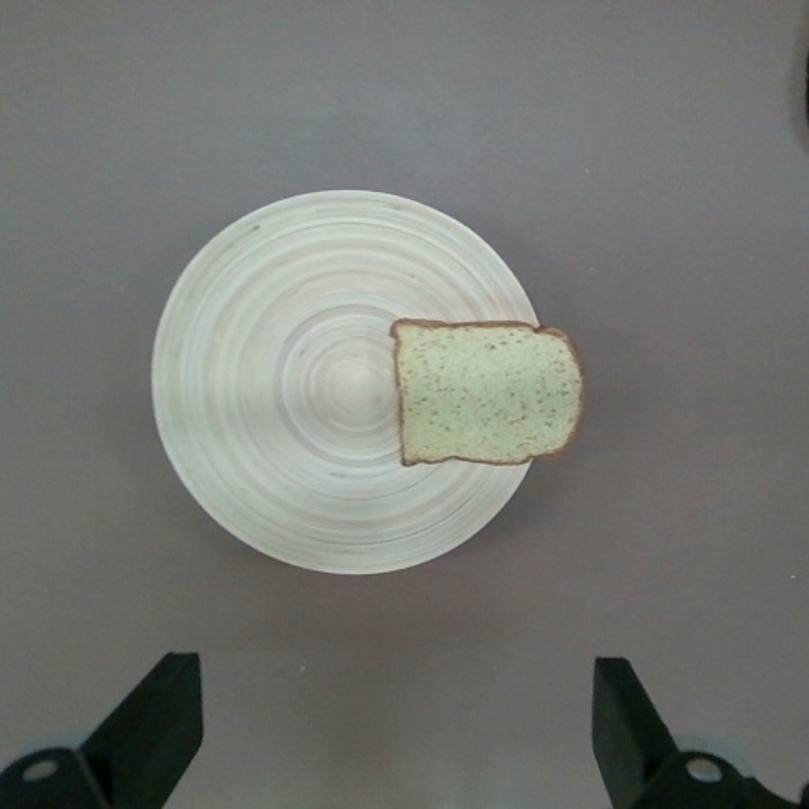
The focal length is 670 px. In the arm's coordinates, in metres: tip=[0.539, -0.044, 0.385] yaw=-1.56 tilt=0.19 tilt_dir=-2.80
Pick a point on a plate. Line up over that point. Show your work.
Plate: pixel (275, 395)
Going straight down, the gripper lands at: (398, 376)
Gap right in the image ≈ -0.098 m
Gap up in the image ≈ -0.015 m
Image right, in the arm's axes = (cos(yaw), sin(yaw)) = (cos(-1.56), sin(-1.56)) = (0.011, -1.000)
Image up, in the arm's axes = (-sin(yaw), cos(yaw)) = (1.000, 0.011)
Move = gap right · image right + gap up · image up = -0.098 · (0.011, -1.000) + (-0.015) · (1.000, 0.011) = (-0.016, 0.098) m
Goal = tip + move = (0.539, -0.044) + (-0.016, 0.098) = (0.523, 0.054) m
Length of the move = √((-0.016)² + 0.098²) = 0.099 m
Lined up before moving (within 0.02 m)? 0.099 ≥ 0.02, so no
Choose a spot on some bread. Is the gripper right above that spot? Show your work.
Bread: pixel (492, 395)
Going straight down, the gripper lands at: (398, 376)
Gap right in the image ≈ 0.070 m
Gap up in the image ≈ -0.013 m
Image right, in the arm's axes = (cos(yaw), sin(yaw)) = (cos(-1.56), sin(-1.56)) = (0.011, -1.000)
Image up, in the arm's axes = (-sin(yaw), cos(yaw)) = (1.000, 0.011)
Move = gap right · image right + gap up · image up = 0.070 · (0.011, -1.000) + (-0.013) · (1.000, 0.011) = (-0.012, -0.070) m
Goal = tip + move = (0.539, -0.044) + (-0.012, -0.070) = (0.527, -0.114) m
Length of the move = √((-0.012)² + (-0.070)²) = 0.071 m
Lined up (within 0.02 m)? 0.071 ≥ 0.02, so no
